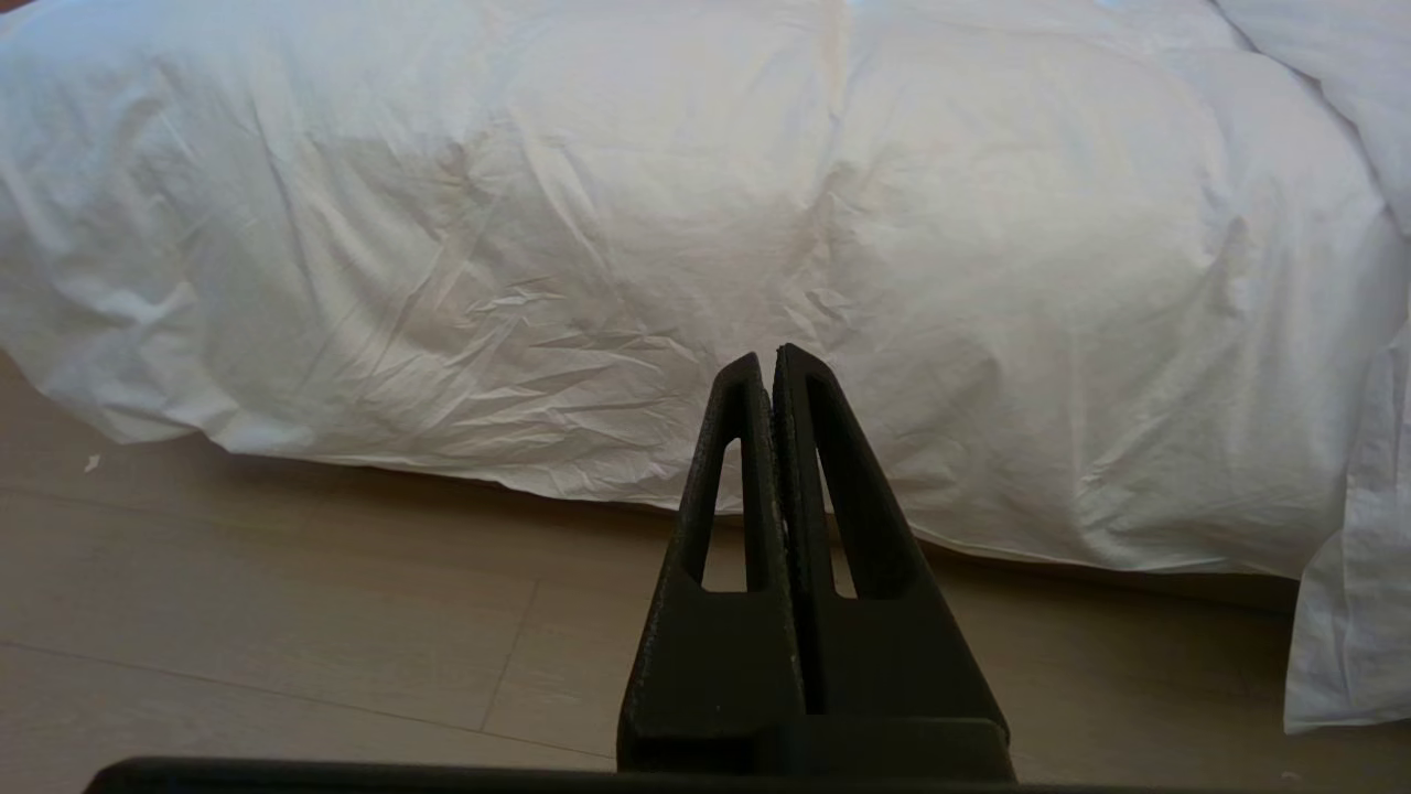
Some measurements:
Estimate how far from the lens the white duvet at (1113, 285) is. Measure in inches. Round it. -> About 22 in.
